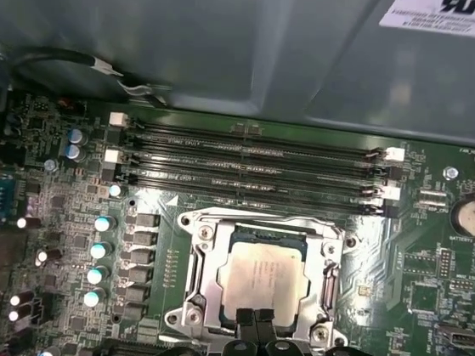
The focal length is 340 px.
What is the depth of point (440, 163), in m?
0.19
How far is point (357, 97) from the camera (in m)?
0.15
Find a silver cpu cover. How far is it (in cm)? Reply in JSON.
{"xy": [286, 275], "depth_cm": 18.2}
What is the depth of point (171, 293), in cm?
19.0
